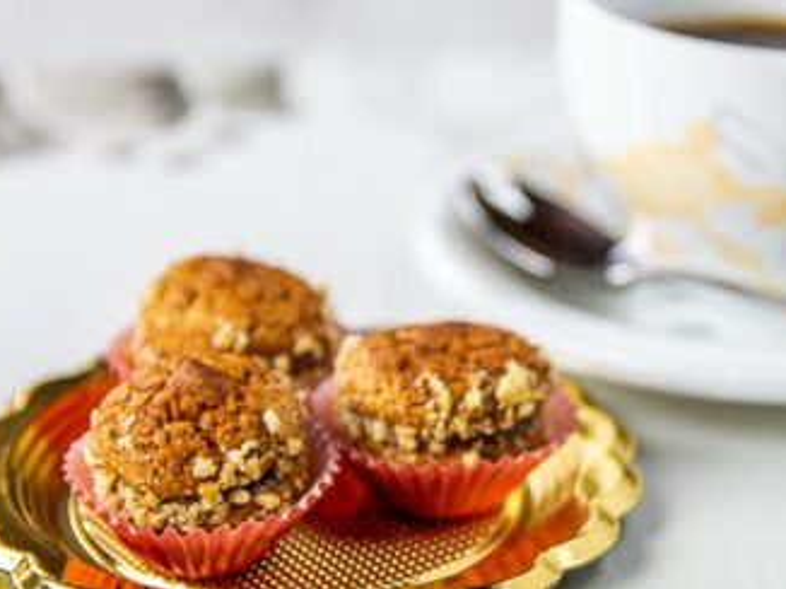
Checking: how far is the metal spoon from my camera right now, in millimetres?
Estimated at 591 mm.
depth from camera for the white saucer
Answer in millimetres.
570 mm.
